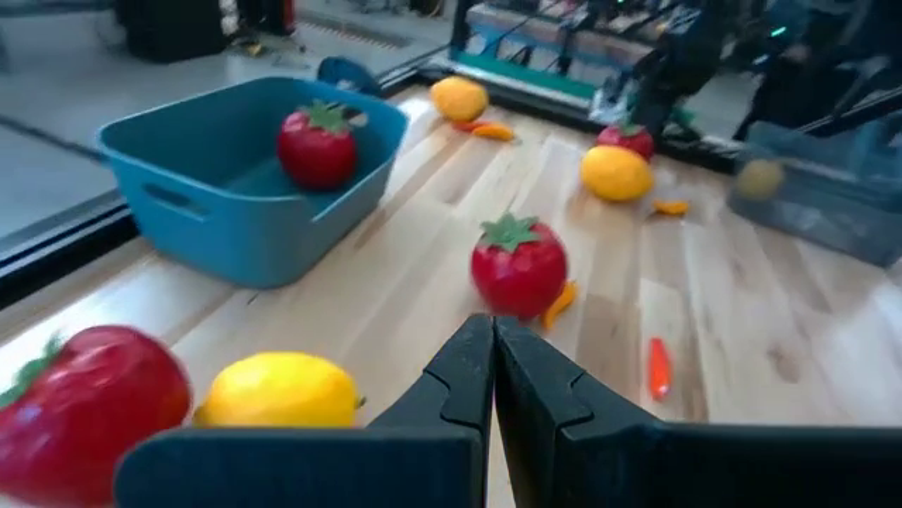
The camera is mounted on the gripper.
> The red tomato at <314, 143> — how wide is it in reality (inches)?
That'd be about 2.5 inches.
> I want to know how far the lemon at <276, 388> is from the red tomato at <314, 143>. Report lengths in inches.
I'd say 9.4 inches.
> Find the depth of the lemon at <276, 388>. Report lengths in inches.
Maybe 7.8 inches.
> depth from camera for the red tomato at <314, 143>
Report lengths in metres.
The camera is 0.379 metres from the red tomato at <314, 143>.
